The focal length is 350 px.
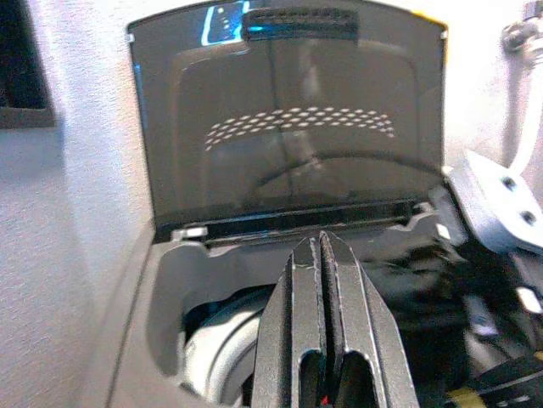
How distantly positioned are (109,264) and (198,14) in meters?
0.439

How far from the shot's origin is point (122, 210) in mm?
595

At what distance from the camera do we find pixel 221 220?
0.468 m

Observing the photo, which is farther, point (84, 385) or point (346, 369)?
point (84, 385)

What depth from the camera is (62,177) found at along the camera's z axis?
52.6 cm

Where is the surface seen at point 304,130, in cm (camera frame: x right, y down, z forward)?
(3.9, -10.2, 48.2)

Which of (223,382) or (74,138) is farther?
(74,138)

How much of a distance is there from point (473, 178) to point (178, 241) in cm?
36.0

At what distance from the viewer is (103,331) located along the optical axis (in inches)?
10.86

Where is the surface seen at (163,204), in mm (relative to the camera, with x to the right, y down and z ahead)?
(-149, 2, 452)

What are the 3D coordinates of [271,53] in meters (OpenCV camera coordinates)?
(-0.007, -0.192, 0.440)

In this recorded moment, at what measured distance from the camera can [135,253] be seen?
408 mm

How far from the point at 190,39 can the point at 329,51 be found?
180 mm

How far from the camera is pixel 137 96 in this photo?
1.375 feet

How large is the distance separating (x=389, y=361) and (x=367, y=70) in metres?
0.475

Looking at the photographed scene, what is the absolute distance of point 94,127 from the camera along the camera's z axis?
54.8cm

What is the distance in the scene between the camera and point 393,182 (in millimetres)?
527

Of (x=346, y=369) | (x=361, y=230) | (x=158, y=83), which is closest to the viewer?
(x=346, y=369)

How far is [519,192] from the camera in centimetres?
15.7

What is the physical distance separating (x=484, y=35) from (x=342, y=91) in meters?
0.425

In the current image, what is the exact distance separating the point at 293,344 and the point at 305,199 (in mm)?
443

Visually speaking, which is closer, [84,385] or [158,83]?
[84,385]

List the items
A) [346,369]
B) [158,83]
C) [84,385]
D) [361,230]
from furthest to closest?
[361,230] > [158,83] > [84,385] > [346,369]
